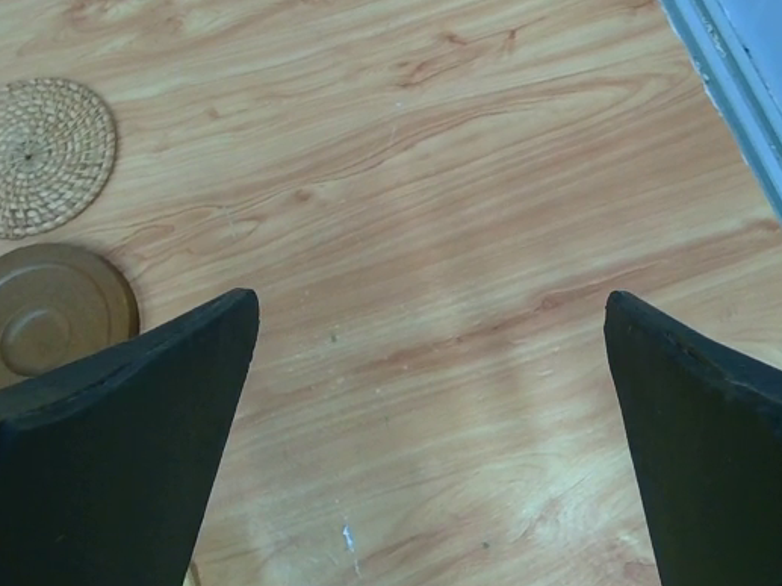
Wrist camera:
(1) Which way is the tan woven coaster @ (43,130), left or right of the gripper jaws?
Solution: left
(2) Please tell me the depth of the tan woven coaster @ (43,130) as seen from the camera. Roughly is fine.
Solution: 37 cm
